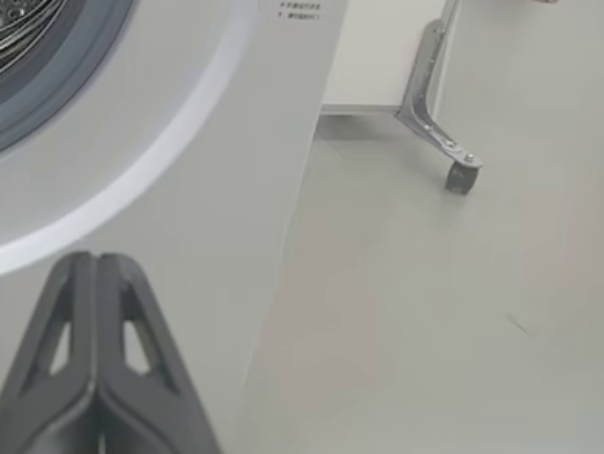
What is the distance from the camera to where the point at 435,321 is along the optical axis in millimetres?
1025

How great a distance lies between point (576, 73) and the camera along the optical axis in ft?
7.111

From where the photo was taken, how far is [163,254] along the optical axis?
0.534 meters

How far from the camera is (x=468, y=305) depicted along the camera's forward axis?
107.8 cm

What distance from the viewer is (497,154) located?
155.7 centimetres

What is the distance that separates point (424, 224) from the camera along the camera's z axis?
1.240m

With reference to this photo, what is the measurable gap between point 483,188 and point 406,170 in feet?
0.417

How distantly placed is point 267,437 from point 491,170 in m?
0.851

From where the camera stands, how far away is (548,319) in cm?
110.4

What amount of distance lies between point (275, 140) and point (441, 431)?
1.496 feet

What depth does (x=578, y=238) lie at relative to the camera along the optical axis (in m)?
1.332

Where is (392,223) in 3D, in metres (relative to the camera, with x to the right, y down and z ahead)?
(0.127, -0.004, 1.222)

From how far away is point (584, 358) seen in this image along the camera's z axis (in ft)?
3.447

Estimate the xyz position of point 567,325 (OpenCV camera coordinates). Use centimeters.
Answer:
(32.6, 12.6, 110.3)

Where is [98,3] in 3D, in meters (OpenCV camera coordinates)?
(-0.117, -0.132, 0.436)

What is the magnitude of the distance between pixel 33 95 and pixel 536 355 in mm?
759

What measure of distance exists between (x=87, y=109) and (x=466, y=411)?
58.6 centimetres

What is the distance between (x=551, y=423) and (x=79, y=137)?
0.651 metres
